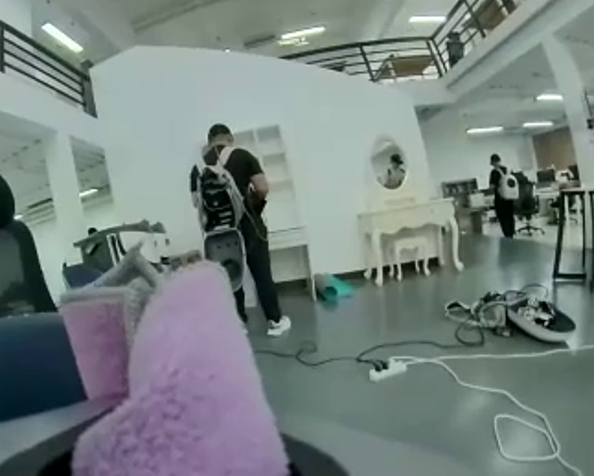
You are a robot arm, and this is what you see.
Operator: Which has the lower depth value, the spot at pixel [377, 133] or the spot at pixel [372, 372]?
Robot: the spot at pixel [372, 372]
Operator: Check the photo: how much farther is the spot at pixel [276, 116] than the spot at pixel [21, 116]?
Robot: ~1.46 metres
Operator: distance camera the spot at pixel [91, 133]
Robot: ~2.57 metres
